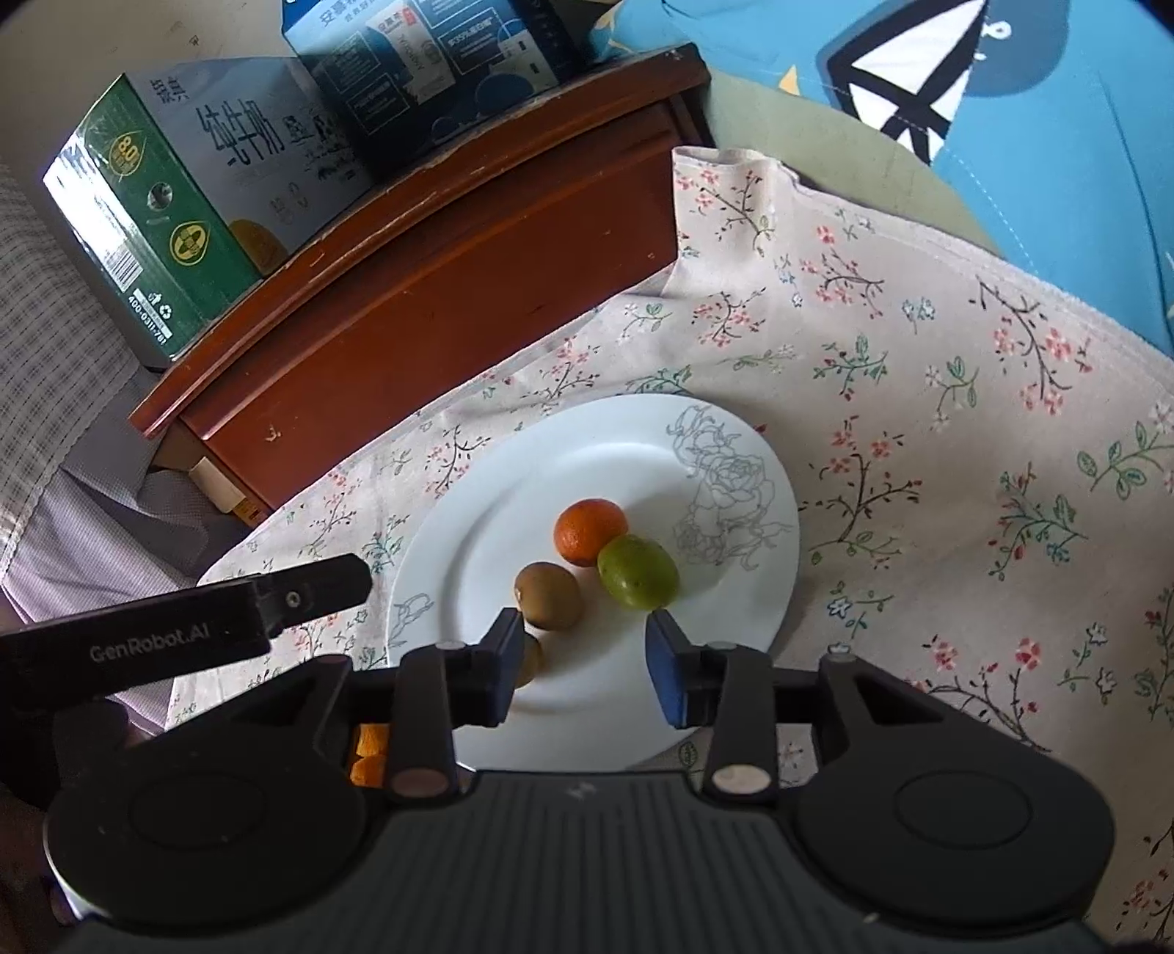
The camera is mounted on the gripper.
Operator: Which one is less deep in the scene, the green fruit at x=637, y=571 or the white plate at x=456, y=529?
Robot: The green fruit.
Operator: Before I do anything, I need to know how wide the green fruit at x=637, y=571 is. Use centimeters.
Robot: Somewhere near 3.4 centimeters.
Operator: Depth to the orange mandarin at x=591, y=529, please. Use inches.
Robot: Close to 9.0 inches.
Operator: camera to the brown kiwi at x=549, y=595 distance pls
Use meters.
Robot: Somewhere near 0.223 meters.
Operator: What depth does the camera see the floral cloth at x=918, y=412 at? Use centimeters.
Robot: It's 21.5 centimeters away.
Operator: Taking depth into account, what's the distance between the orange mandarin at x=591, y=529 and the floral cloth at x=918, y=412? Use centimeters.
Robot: Best guess: 16.0 centimeters.
